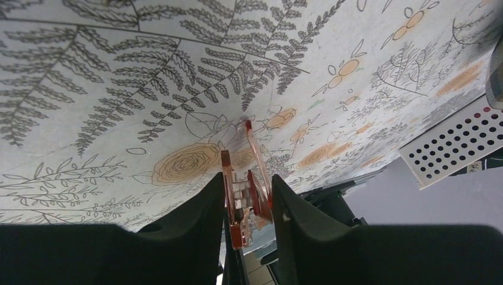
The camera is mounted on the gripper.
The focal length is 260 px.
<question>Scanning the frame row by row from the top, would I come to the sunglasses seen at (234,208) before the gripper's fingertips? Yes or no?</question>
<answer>no</answer>
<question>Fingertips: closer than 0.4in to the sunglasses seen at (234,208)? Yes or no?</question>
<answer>no</answer>
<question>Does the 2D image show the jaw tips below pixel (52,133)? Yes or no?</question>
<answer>yes</answer>
